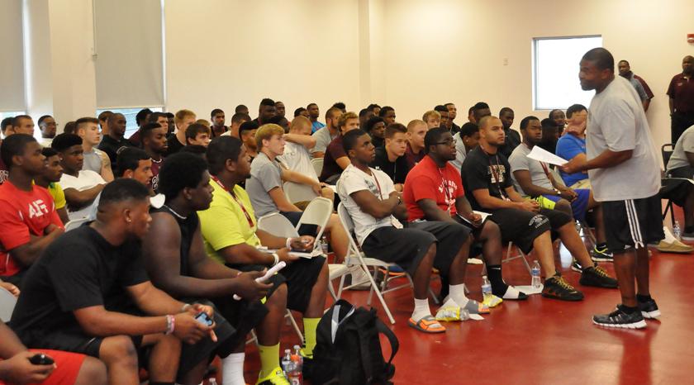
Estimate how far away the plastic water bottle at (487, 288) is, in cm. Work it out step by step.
Edge pixels: (484, 275), (488, 300)
True size ≈ 18.1 cm
Size in pixels = √((488 - 484)² + (300 - 275)²) = 25 px
Focal length ≈ 770 px
Distance = focal length · true size / size in pixels = 770 · 18.1 / 25 = 557.5 cm
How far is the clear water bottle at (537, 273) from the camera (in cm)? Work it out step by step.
Edge pixels: (537, 260), (538, 291)
True size ≈ 24.0 cm
Size in pixels = √((538 - 537)² + (291 - 260)²) = 31 px
Distance = focal length · true size / size in pixels = 770 · 24.0 / 31 = 596.1 cm
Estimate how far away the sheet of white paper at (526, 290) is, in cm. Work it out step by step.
Edge pixels: (514, 287), (542, 287)
True size ≈ 22.3 cm
Size in pixels = 542 - 514 = 28 px
Distance = focal length · true size / size in pixels = 770 · 22.3 / 28 = 613.2 cm
